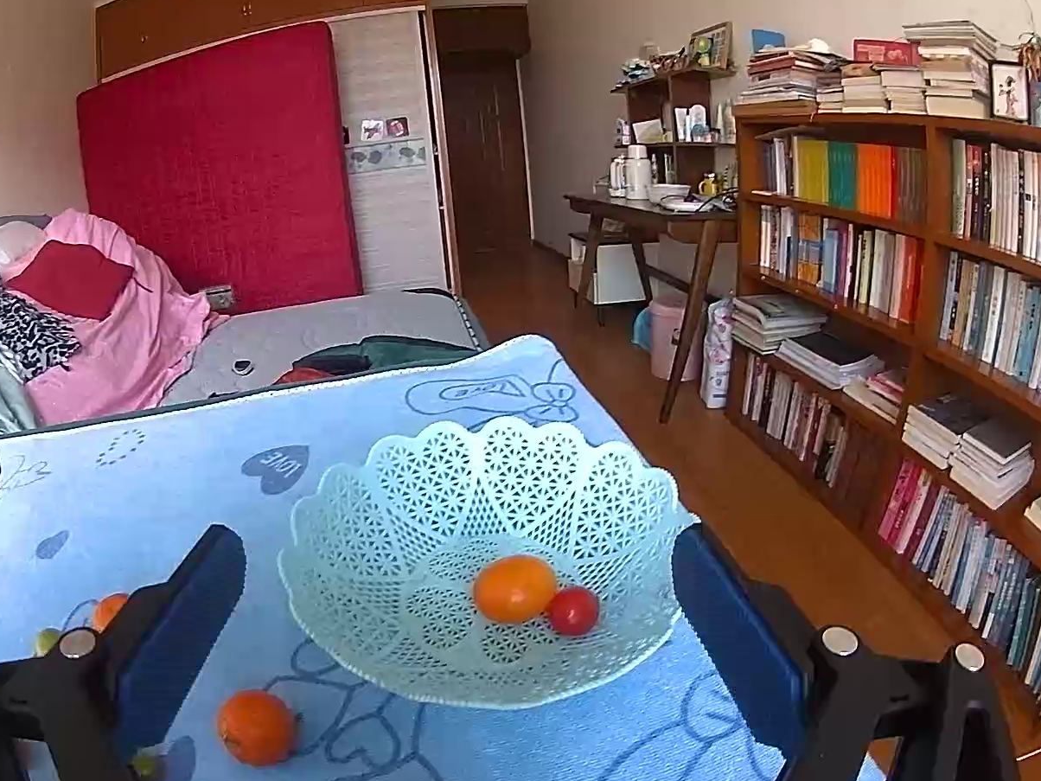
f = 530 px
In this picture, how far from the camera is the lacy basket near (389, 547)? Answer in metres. 0.314 m
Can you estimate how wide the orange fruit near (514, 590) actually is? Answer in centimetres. 4.3 cm
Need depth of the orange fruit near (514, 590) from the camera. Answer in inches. 9.9 in
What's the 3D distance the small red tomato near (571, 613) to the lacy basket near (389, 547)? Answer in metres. 0.122 m
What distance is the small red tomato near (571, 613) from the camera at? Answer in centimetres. 24.3 cm
